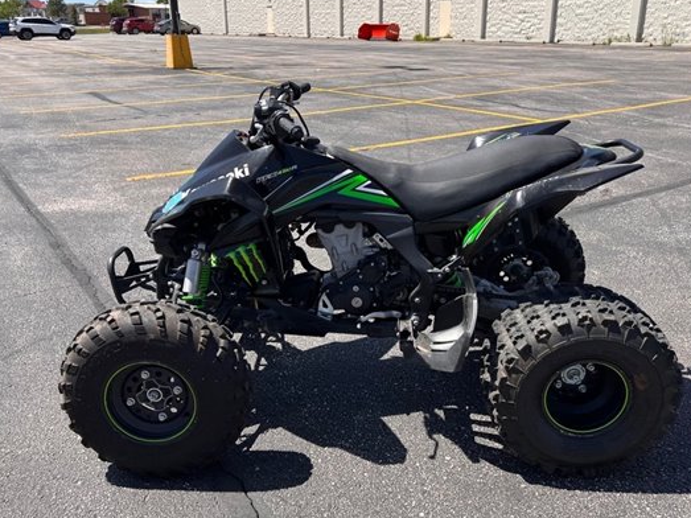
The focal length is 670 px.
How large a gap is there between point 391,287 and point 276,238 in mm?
544

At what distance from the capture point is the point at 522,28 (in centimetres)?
3693

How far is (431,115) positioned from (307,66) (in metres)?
11.4

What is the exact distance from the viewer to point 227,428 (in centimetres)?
267

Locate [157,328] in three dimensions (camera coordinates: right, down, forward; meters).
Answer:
(-0.72, 0.26, 2.59)

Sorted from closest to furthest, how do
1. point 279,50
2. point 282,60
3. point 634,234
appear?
1. point 634,234
2. point 282,60
3. point 279,50

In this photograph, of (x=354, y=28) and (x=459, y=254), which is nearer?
(x=459, y=254)

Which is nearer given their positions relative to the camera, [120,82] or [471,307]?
[471,307]

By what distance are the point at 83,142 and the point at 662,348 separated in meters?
8.70

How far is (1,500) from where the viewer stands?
262cm

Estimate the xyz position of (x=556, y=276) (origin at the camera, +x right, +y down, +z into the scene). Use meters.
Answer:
(1.03, 0.09, 3.20)

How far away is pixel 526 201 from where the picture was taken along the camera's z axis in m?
2.70

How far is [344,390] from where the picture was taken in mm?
3320

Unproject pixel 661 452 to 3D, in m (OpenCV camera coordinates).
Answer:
(1.33, 0.81, 2.77)

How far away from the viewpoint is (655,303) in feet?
13.6

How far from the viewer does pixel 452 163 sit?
2.95 meters

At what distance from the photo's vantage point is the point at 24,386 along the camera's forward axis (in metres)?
3.40

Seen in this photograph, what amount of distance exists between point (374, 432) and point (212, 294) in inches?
37.5

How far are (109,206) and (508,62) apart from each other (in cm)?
1790

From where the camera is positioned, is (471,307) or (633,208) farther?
(633,208)

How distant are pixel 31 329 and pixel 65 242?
63.3 inches

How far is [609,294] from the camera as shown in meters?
2.79

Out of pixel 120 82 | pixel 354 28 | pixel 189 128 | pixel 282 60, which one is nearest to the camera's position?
pixel 189 128
